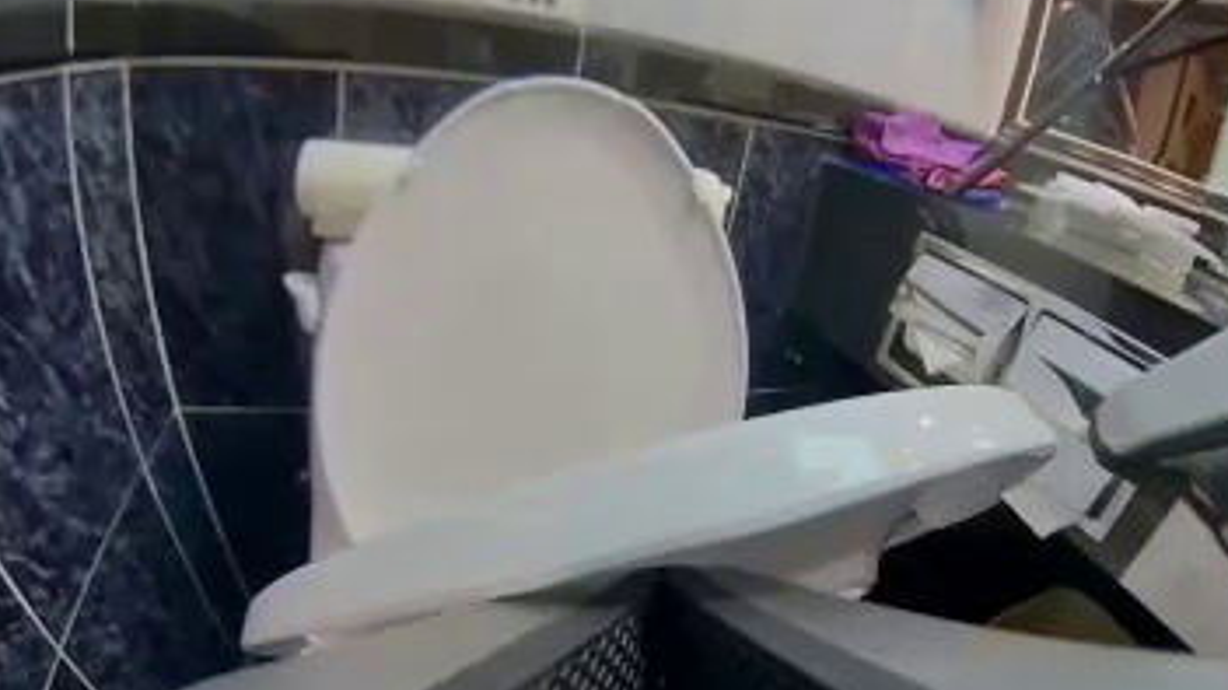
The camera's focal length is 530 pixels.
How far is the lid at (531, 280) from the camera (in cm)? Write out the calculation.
Physical size ≈ 31.7 cm
Endpoints: (320, 351), (715, 219)
Apparent size = √((715 - 320)² + (351 - 219)²) = 416 px
Depth = focal length · physical size / apparent size = 530 · 31.7 / 416 = 40.4 cm
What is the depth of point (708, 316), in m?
0.450
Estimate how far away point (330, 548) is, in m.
0.452
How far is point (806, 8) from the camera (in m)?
0.582
